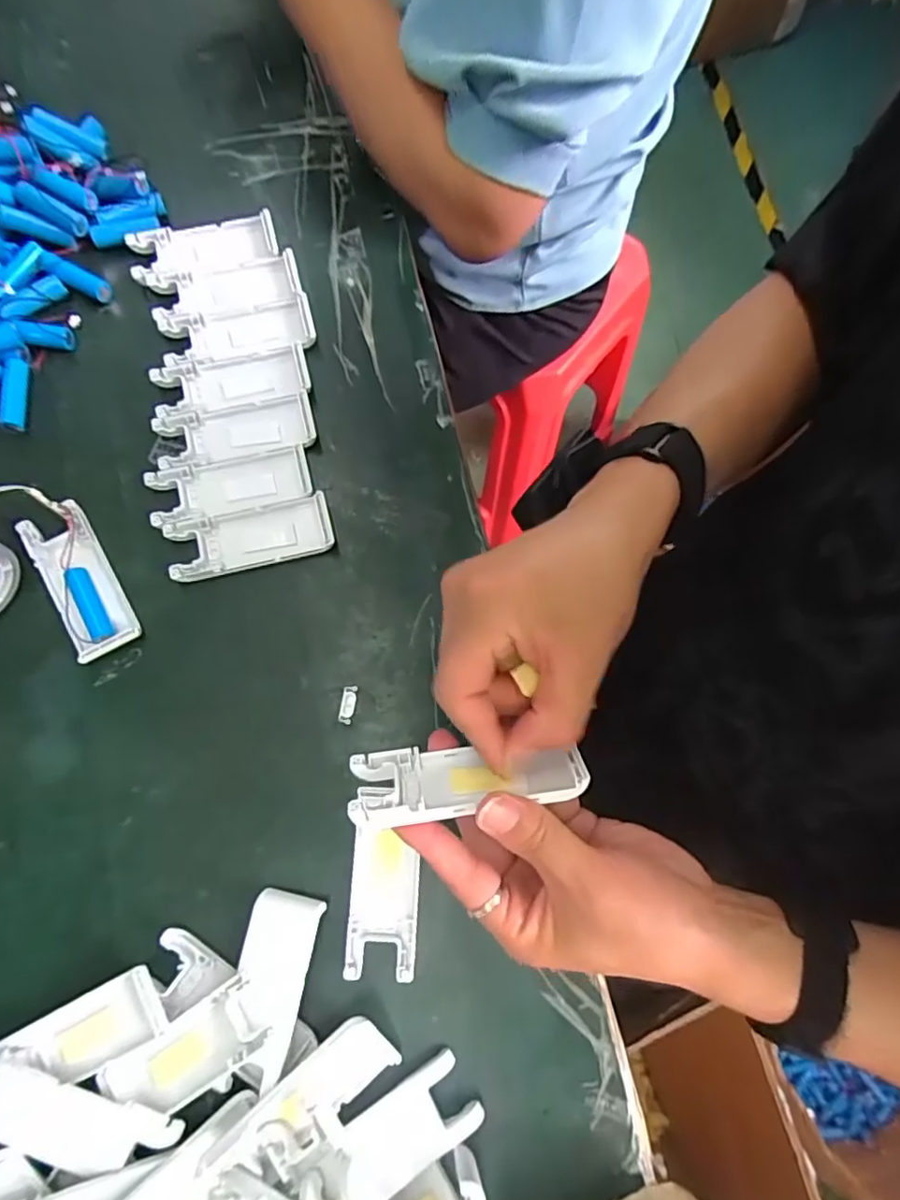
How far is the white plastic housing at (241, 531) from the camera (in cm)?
38.5
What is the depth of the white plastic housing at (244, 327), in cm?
42.4
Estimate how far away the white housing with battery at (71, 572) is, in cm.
37.2
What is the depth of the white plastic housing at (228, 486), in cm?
39.2
